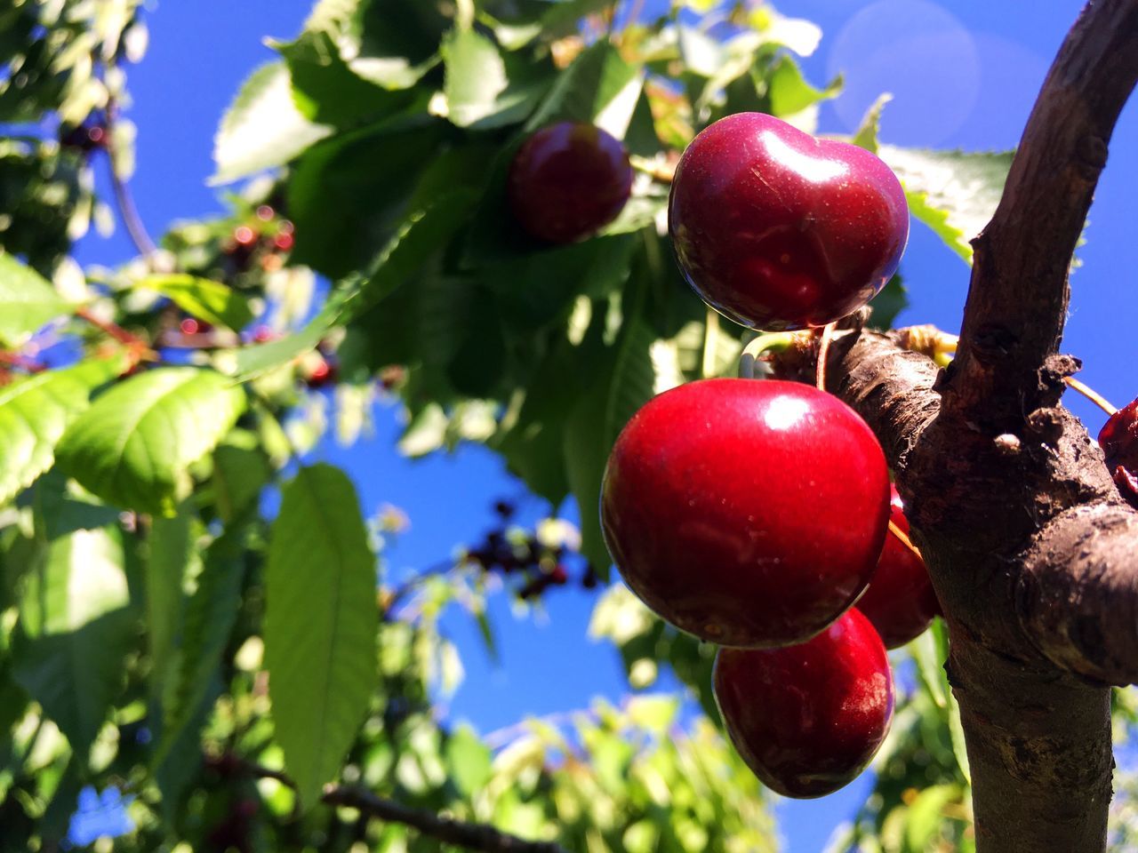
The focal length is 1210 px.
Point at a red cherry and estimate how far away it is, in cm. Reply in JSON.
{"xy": [747, 508], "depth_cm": 10.4}
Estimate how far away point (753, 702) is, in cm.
12.8
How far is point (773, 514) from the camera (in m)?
0.105
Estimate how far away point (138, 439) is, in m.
0.149
